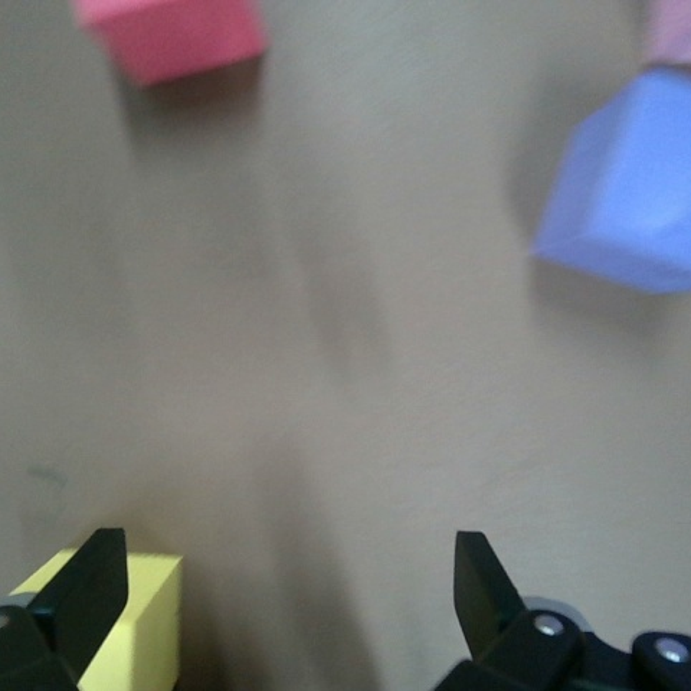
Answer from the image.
Input: To approach the blue block at x=661, y=208, should a gripper at the image's centre head left or right in the picture?
Output: right
Input: Where should a highlight box go to cover the pink block at x=159, y=39, left or right?
Output: left
Input: To approach the pink block at x=159, y=39 from the side facing the blue block at x=661, y=208, do I come in from the left or right, in the camera view?
Output: right
Input: Counting pixel rows from the top of the image, which of the blue block at x=661, y=208 or the pink block at x=159, y=39 has the lower row index?
Output: the pink block
